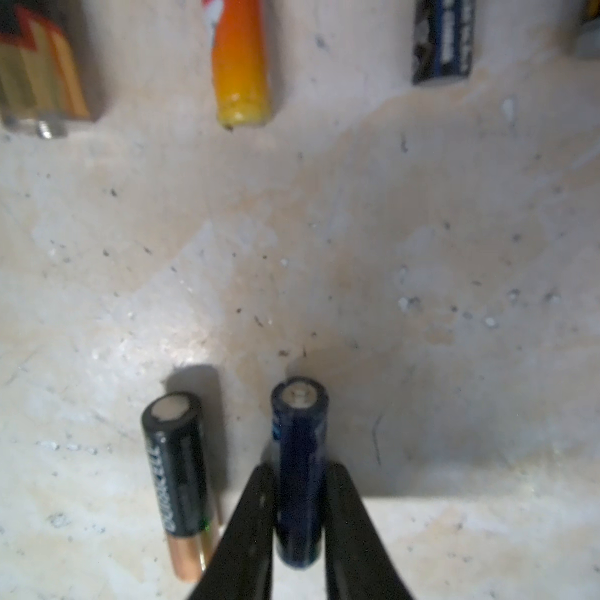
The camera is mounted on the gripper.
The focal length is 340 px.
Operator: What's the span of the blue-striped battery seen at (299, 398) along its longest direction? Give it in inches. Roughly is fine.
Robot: I'd say 2in.
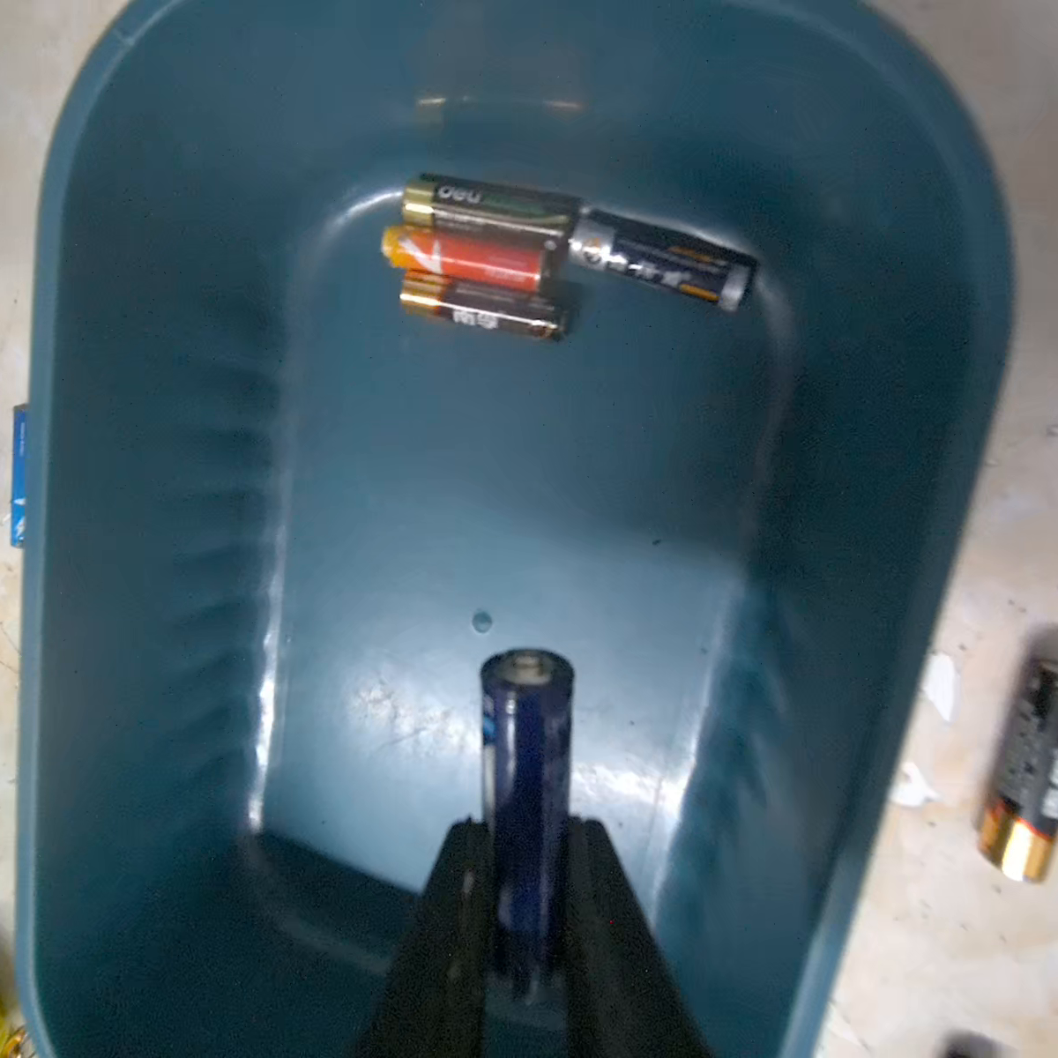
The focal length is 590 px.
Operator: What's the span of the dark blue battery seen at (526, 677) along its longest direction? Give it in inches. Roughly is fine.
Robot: I'd say 2in.
